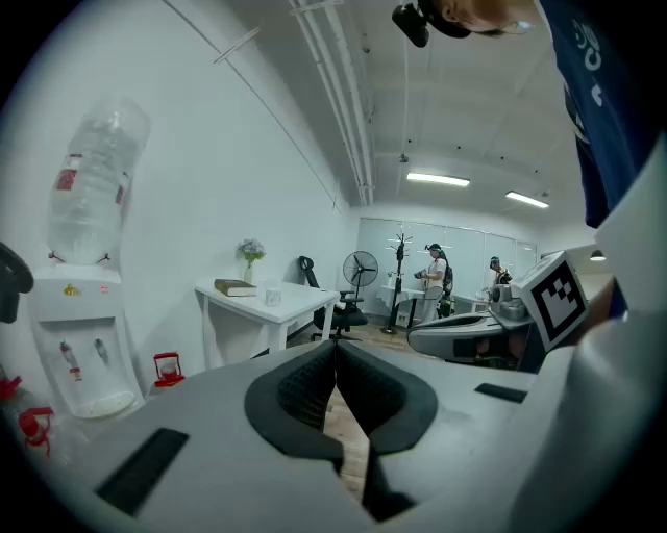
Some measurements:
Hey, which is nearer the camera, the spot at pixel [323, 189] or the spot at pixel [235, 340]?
The spot at pixel [235, 340].

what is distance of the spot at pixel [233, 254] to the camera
Approximately 97.2 centimeters.

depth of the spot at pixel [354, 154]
Approximately 216.8 centimeters.

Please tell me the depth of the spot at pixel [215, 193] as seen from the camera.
Approximately 75.0 centimeters.

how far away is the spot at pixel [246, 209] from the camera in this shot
Approximately 101.3 centimeters.

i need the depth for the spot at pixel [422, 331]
Approximately 15.4 centimeters.

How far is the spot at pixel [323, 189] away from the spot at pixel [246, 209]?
Approximately 156.1 centimeters.

